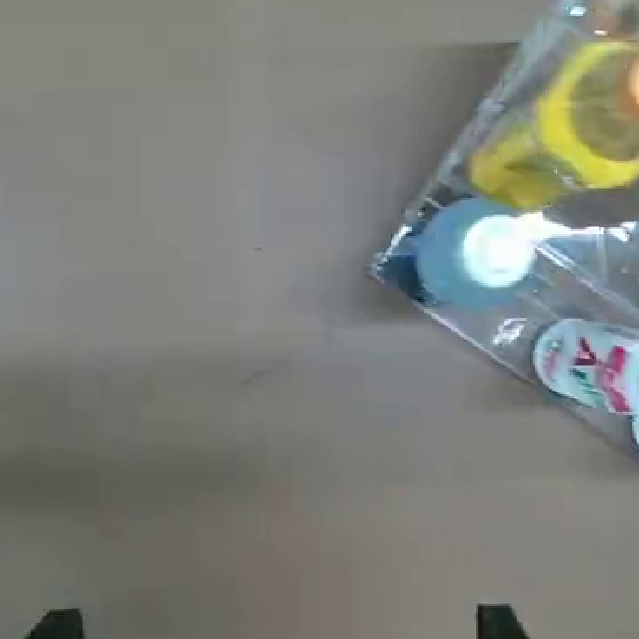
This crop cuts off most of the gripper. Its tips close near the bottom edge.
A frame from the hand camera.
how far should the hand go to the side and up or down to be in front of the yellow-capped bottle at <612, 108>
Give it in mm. 133 millimeters right, 154 millimeters up.
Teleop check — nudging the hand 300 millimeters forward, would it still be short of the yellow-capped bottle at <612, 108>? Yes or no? No.
